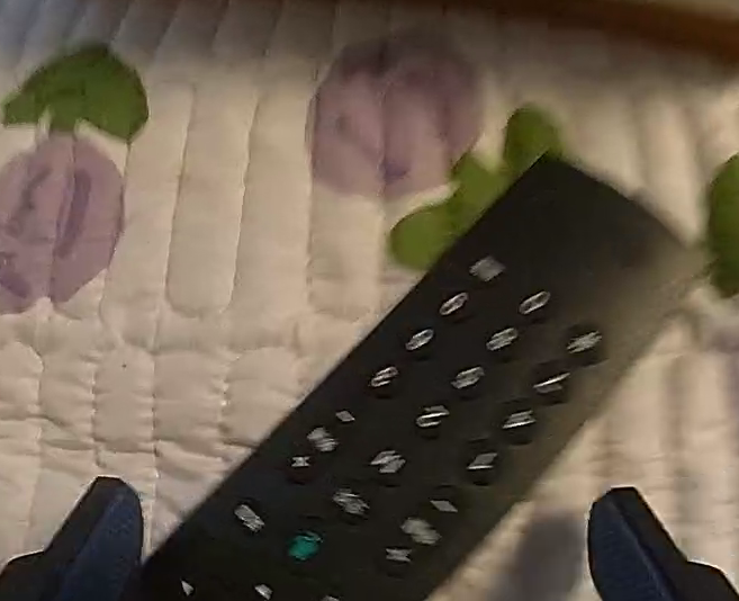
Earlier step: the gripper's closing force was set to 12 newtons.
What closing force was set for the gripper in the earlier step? The gripper's closing force was set to 12 newtons.
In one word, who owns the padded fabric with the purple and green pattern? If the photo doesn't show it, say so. Unknown
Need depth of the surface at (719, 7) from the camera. 0.139 metres.
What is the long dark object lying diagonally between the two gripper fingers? A black remote control
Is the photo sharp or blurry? Blurry, with soft details
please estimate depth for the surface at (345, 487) 0.116 metres.
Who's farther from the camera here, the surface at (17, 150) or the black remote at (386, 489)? The surface at (17, 150).
